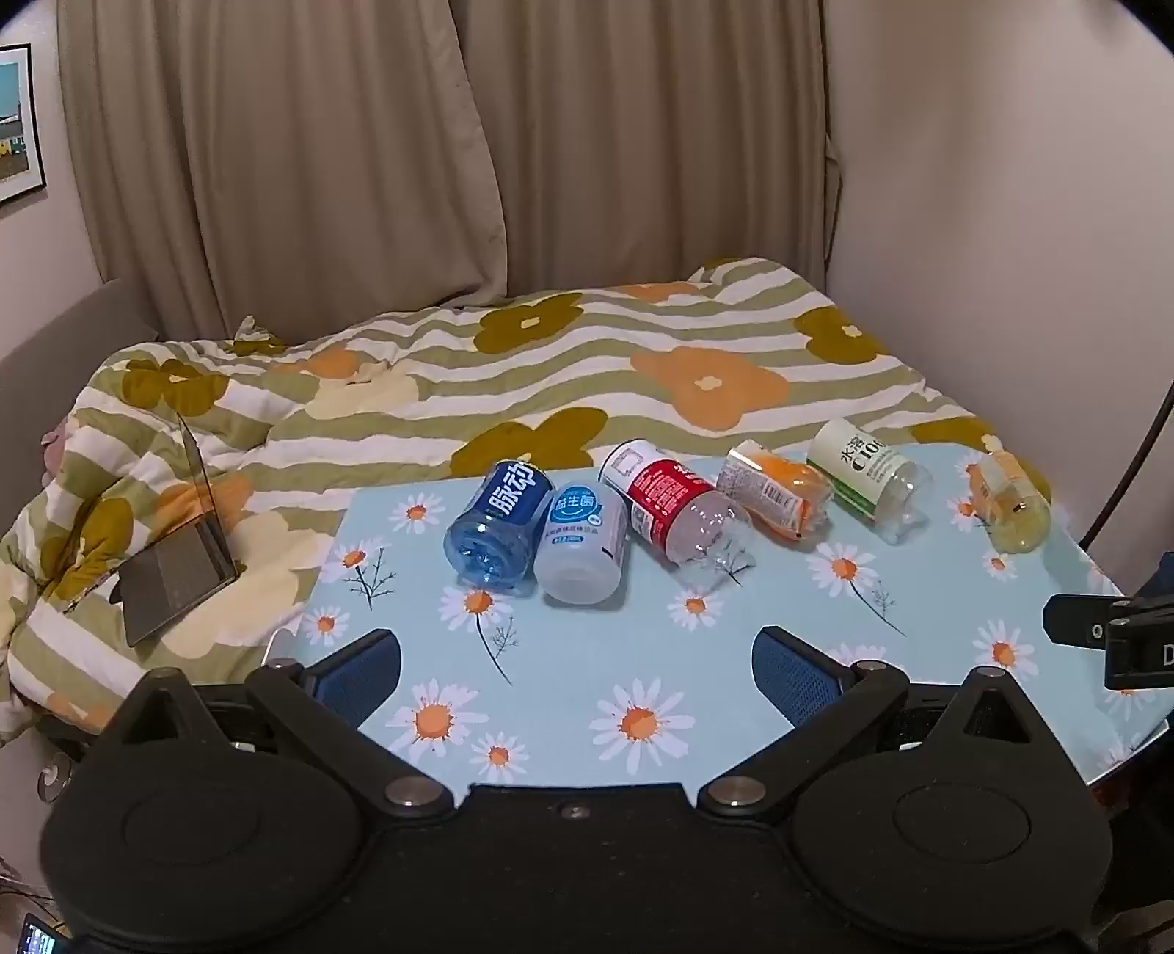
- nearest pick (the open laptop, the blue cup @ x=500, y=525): The blue cup.
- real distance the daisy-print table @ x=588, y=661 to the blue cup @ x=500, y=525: 11 centimeters.
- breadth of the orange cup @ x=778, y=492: 5 centimeters.
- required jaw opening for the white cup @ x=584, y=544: 6 centimeters.
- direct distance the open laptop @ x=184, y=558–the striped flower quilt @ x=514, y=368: 72 centimeters.
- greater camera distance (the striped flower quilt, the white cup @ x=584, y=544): The striped flower quilt.
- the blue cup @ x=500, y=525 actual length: 10 centimeters.
